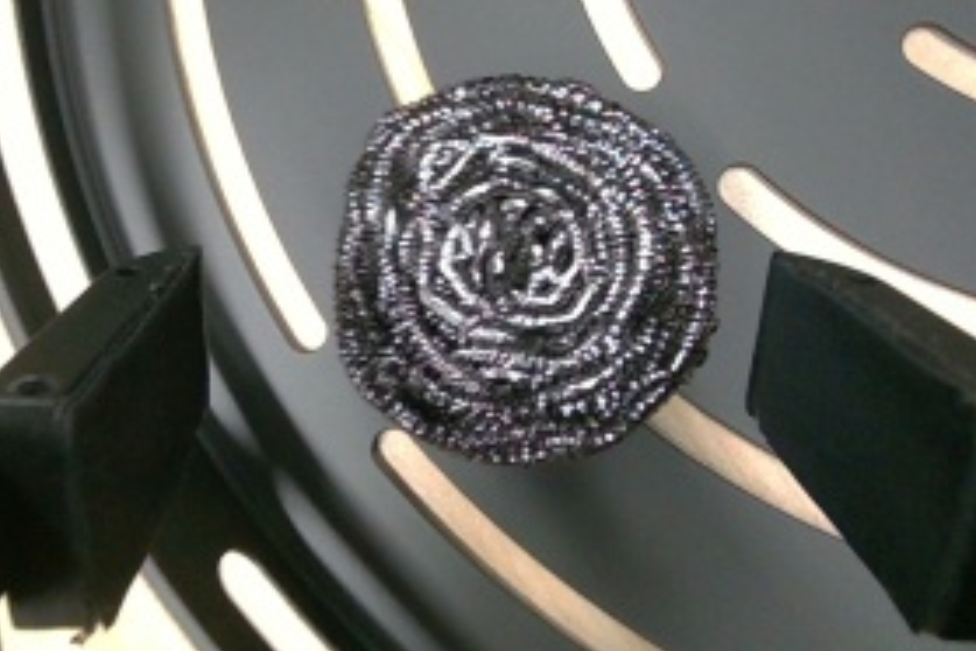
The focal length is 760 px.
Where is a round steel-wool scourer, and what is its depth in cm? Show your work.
Pixel: (526, 278)
Edge pixels: (526, 78), (526, 463)
Span in pixels = 463 − 78 = 385 px
Actual span ≈ 5.7 cm
Distance from the camera = focal length × actual span / span in pixels = 760 × 5.7 / 385 = 11.3 cm
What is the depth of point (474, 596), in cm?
14.3
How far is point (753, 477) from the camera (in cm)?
13.7
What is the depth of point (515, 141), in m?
0.11
